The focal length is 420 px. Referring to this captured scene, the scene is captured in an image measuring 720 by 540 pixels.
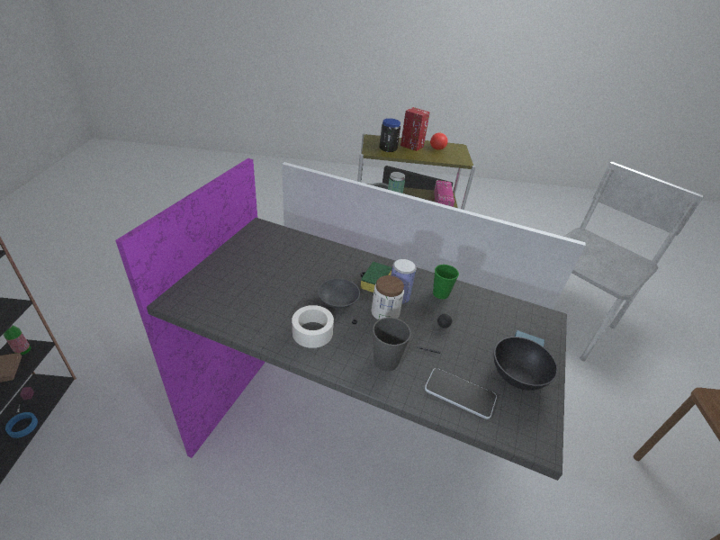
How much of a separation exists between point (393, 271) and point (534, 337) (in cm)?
41.7

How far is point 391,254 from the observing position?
168.4 cm

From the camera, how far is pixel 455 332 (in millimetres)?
1172

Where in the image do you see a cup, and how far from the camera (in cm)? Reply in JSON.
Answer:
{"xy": [444, 284], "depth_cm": 123.1}

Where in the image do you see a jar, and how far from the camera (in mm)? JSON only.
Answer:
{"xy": [387, 297], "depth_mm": 1122}

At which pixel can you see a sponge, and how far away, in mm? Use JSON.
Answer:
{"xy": [373, 275], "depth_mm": 1277}

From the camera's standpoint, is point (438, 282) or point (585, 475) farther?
point (585, 475)

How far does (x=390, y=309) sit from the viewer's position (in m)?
1.143

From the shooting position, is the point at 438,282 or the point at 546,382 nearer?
the point at 546,382

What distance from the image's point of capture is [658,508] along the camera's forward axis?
1640 millimetres

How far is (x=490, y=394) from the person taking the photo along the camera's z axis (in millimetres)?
1010

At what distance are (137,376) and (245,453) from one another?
25.27 inches

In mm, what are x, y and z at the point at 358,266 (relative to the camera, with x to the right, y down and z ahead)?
(-4, -10, 1365)

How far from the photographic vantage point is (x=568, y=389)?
2.051 m

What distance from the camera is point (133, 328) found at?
6.947ft

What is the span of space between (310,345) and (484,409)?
446 millimetres

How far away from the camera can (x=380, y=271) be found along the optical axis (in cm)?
129.6

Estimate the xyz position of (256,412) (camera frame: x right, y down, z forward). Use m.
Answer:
(-0.441, 0.610, 1.815)

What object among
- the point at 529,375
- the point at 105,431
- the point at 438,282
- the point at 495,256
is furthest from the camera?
the point at 105,431

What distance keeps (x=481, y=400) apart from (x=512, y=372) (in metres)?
0.135
